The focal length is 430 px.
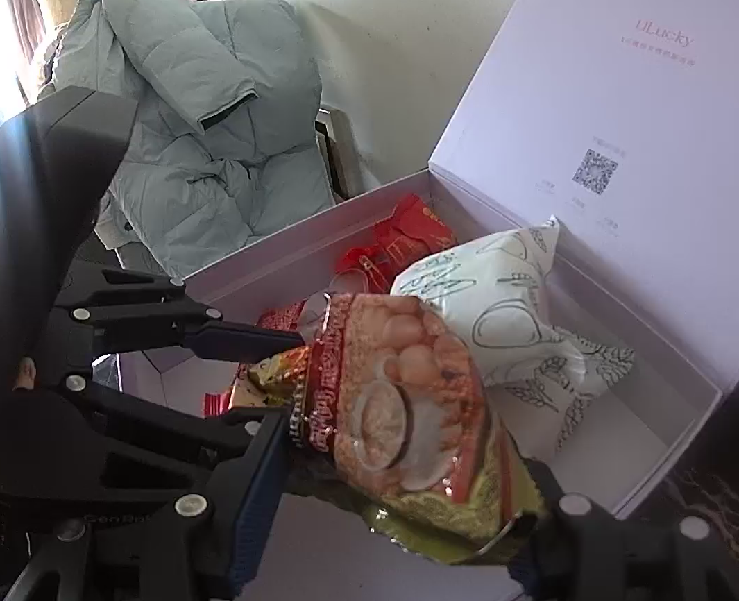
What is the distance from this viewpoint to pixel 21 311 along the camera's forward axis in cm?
6.9

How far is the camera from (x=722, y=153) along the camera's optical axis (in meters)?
0.130

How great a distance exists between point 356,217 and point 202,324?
128mm

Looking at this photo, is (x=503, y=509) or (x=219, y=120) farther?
(x=219, y=120)

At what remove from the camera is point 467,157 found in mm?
249

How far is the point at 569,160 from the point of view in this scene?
0.193 meters

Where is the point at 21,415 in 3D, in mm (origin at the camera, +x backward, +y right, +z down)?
(-85, -96, 30)

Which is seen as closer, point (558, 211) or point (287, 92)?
point (558, 211)

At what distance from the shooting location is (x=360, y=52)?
0.626 metres

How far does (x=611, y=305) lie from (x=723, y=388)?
67mm

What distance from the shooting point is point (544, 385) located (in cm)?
16.0

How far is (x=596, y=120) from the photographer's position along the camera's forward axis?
18.0cm

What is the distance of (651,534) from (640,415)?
13.9 cm

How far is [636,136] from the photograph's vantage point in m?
0.163

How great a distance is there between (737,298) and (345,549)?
0.662 ft

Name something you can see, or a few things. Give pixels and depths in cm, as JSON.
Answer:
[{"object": "grey-green padded jacket", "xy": [203, 123], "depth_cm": 61.4}]

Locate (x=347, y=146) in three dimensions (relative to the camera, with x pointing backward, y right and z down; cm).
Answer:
(-83.5, -4.5, -31.5)

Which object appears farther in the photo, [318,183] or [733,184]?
[318,183]
